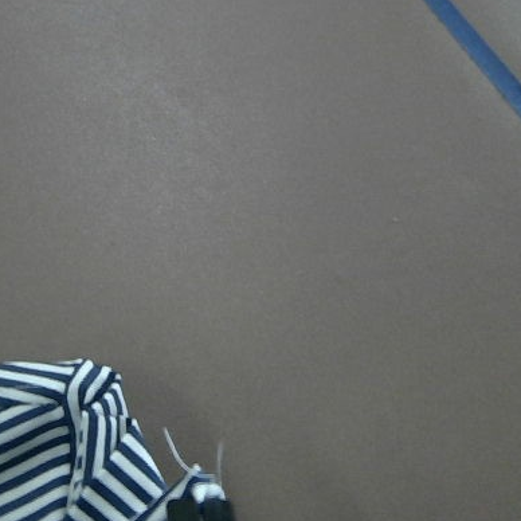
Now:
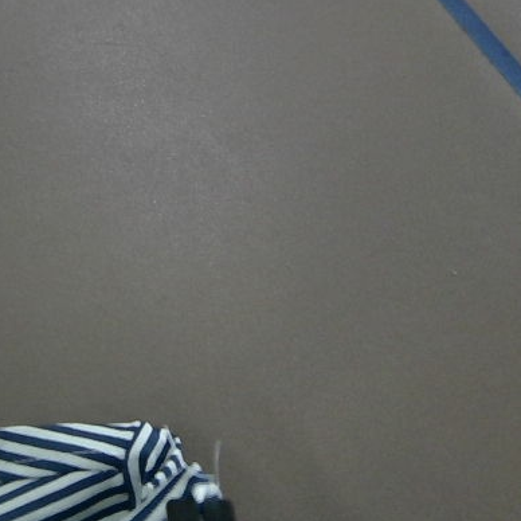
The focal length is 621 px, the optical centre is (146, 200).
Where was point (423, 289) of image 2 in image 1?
[364, 235]
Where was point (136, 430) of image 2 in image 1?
[77, 366]
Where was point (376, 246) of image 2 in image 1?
[320, 195]
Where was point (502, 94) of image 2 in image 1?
[450, 50]
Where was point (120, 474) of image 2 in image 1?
[60, 407]
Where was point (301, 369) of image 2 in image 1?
[242, 311]
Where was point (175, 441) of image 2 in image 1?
[115, 377]
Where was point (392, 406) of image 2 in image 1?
[330, 345]
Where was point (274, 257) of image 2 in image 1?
[220, 205]
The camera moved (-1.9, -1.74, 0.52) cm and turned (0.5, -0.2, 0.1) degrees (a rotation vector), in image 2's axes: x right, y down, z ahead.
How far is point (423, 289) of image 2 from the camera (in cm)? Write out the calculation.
In image 1: (364, 235)
Lens distortion: small
With the camera's turn undone = (364, 235) rotated by (-0.5, 0.2, -0.1) degrees = (367, 240)
Parallax in x = 367 - 423 = -56 px
Pixels from centre = 367 - 146 = 221 px
Depth = (focal length × move right - pixels from centre × move ahead) / parallax = (621 × (-1.9) - 221 × 0.52) / (-56) = (-1179.9 - 114.92) / (-56) = -1294.82 / (-56) = 23.1 cm
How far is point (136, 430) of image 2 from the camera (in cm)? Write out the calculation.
In image 1: (77, 366)
Lens distortion: small
With the camera's turn undone = (77, 366) rotated by (-0.5, 0.2, -0.1) degrees = (79, 372)
Parallax in y = 372 - 430 = -58 px
Pixels from centre = 372 - 200 = 172 px
Depth = (focal length × move down - pixels from centre × move ahead) / parallax = (621 × (-1.74) - 172 × 0.52) / (-58) = (-1080.54 - 89.44) / (-58) = -1169.98 / (-58) = 20.2 cm
